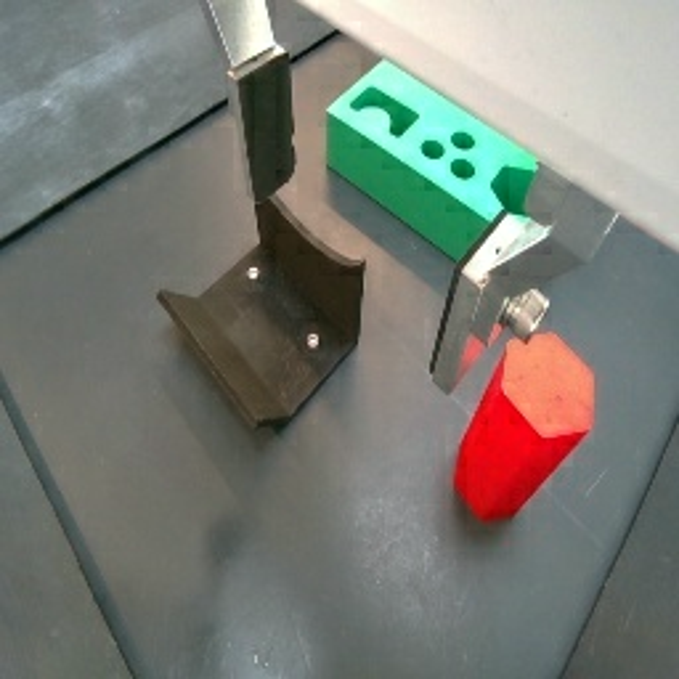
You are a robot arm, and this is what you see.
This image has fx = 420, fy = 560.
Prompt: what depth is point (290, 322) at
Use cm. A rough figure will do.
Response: 34 cm

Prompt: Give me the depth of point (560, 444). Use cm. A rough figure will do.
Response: 21 cm

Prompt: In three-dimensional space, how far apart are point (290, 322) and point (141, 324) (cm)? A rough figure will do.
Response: 13 cm

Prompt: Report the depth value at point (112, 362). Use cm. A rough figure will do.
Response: 33 cm

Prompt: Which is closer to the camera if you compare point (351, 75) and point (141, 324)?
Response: point (141, 324)

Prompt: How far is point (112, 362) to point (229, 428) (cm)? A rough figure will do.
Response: 11 cm

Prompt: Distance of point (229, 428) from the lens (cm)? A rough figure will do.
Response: 31 cm

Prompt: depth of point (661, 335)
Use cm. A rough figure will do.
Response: 35 cm

